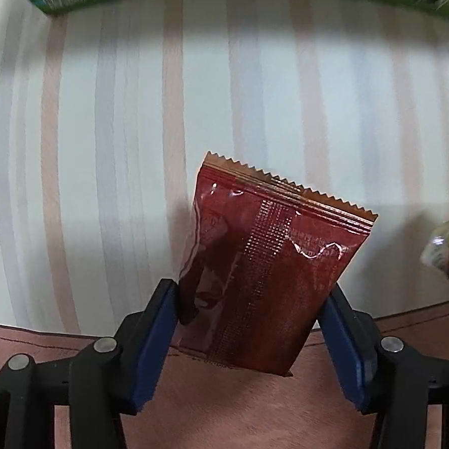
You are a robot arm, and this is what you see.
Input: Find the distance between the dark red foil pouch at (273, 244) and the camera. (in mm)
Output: I'd estimate 95 millimeters.
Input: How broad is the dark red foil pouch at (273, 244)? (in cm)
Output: I'd estimate 4.9 centimeters.
